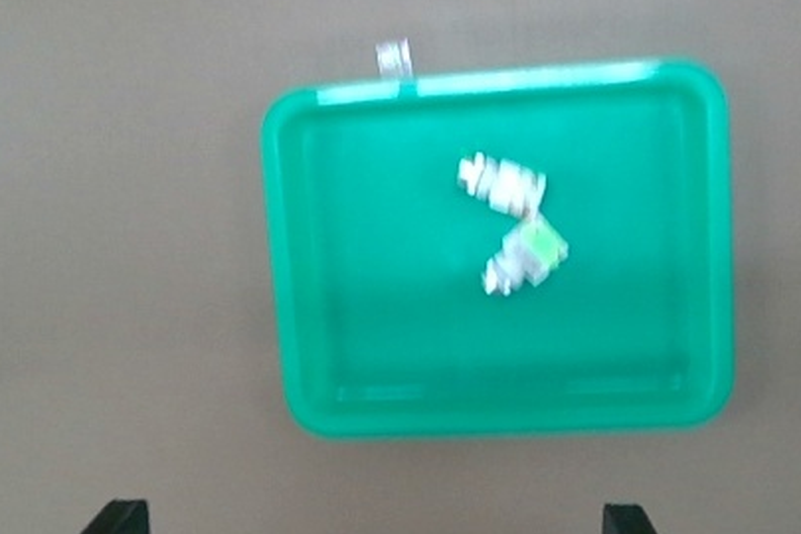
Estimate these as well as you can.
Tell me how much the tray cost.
I can't tell what the tray cost from a photo.
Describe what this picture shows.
A green tray with rounded corners sits on a plain grey-brown surface, holding a couple of small, blurry whitish pieces, one with a light green patch, while dark gripper tips show at the bottom edge.
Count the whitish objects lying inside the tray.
There are two whitish objects inside the tray.
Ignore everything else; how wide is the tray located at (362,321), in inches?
13.2 inches
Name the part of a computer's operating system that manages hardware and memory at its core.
The kernel
